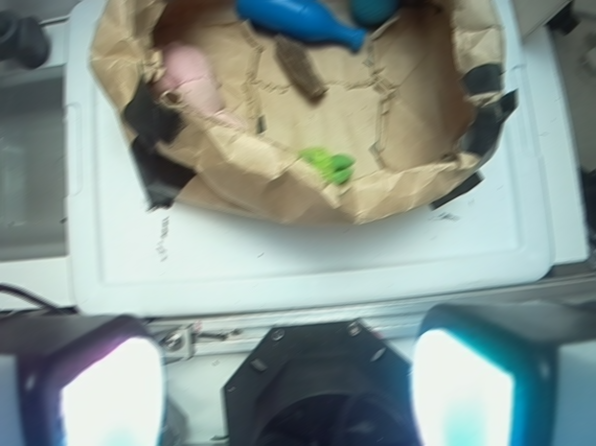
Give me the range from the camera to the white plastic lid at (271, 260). I'd say 11.3 in.
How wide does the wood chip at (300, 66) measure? My estimate is 1.0 in.
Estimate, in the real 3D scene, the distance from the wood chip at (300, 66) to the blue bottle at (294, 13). Looks like 1.7 in.
